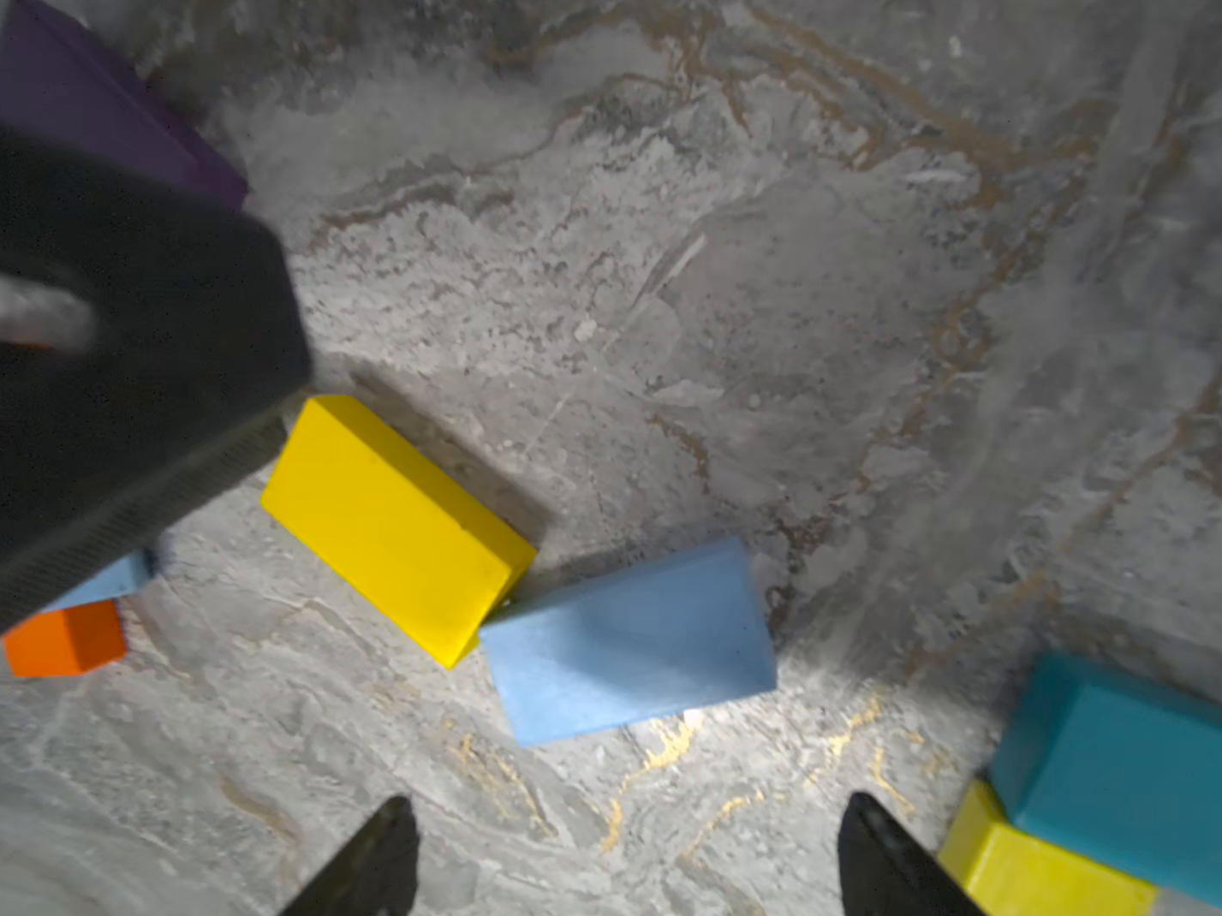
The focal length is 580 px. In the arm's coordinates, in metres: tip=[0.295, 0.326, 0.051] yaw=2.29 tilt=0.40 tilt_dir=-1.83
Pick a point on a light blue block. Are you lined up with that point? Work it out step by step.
Light blue block: at (644, 644)
Where the gripper would land: (680, 711)
Error right in the image ≈ -0.004 m
Error up in the image ≈ 0.021 m
Image right, in the arm's axes = (cos(yaw), sin(yaw)) = (cos(2.29), sin(2.29)) = (-0.659, 0.752)
Image up, in the arm's axes = (-sin(yaw), cos(yaw)) = (-0.752, -0.659)
Move = error right · image right + error up · image up = -0.004 · (-0.659, 0.752) + 0.021 · (-0.752, -0.659) = (-0.013, -0.017) m
New position = tip + move = (0.295, 0.326) + (-0.013, -0.017) = (0.282, 0.309) m
Length of the move = √((-0.013)² + (-0.017)²) = 0.021 m
Lined up (within 0.02 m)? 0.021 ≥ 0.02, so no
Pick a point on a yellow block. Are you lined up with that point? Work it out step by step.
Yellow block: at (370, 504)
Where the gripper would land: (680, 711)
Error right in the image ≈ -0.068 m
Error up in the image ≈ 0.045 m
Image right, in the arm's axes = (cos(yaw), sin(yaw)) = (cos(2.29), sin(2.29)) = (-0.659, 0.752)
Image up, in the arm's axes = (-sin(yaw), cos(yaw)) = (-0.752, -0.659)
Move = error right · image right + error up · image up = -0.068 · (-0.659, 0.752) + 0.045 · (-0.752, -0.659) = (0.011, -0.081) m
New position = tip + move = (0.295, 0.326) + (0.011, -0.081) = (0.306, 0.245) m
Length of the move = √(0.011² + (-0.081)²) = 0.082 m
Lined up (within 0.02 m)? 0.082 ≥ 0.02, so no
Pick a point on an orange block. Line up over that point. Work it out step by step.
Orange block: at (68, 639)
Where the gripper would land: (680, 711)
Error right in the image ≈ -0.172 m
Error up in the image ≈ 0.004 m
Image right, in the arm's axes = (cos(yaw), sin(yaw)) = (cos(2.29), sin(2.29)) = (-0.659, 0.752)
Image up, in the arm's axes = (-sin(yaw), cos(yaw)) = (-0.752, -0.659)
Move = error right · image right + error up · image up = -0.172 · (-0.659, 0.752) + 0.004 · (-0.752, -0.659) = (0.110, -0.132) m
New position = tip + move = (0.295, 0.326) + (0.110, -0.132) = (0.405, 0.194) m
Length of the move = √(0.110² + (-0.132)²) = 0.172 m
Lined up to begin with (within 0.02 m)? 0.172 ≥ 0.02, so no
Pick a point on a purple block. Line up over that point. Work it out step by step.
Purple block: at (62, 87)
Where the gripper would land: (680, 711)
Error right in the image ≈ -0.140 m
Error up in the image ≈ 0.131 m
Image right, in the arm's axes = (cos(yaw), sin(yaw)) = (cos(2.29), sin(2.29)) = (-0.659, 0.752)
Image up, in the arm's axes = (-sin(yaw), cos(yaw)) = (-0.752, -0.659)
Move = error right · image right + error up · image up = -0.140 · (-0.659, 0.752) + 0.131 · (-0.752, -0.659) = (-0.006, -0.192) m
New position = tip + move = (0.295, 0.326) + (-0.006, -0.192) = (0.289, 0.134) m
Length of the move = √((-0.006)² + (-0.192)²) = 0.192 m
Lined up to begin with (within 0.02 m)? 0.192 ≥ 0.02, so no
